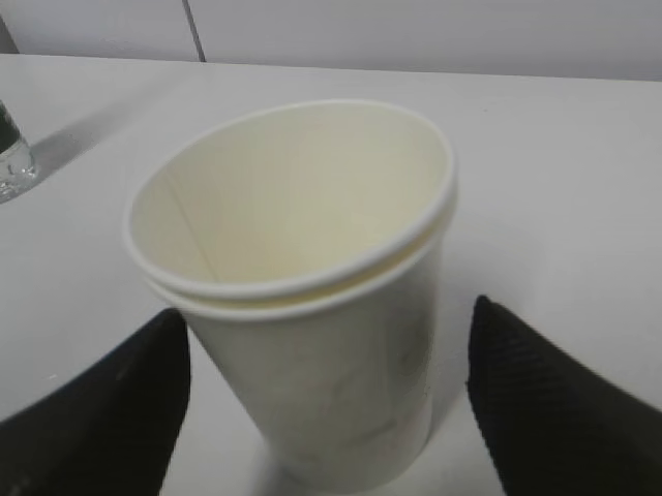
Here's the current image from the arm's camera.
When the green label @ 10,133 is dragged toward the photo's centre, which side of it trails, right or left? left
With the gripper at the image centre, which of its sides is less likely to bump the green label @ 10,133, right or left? right
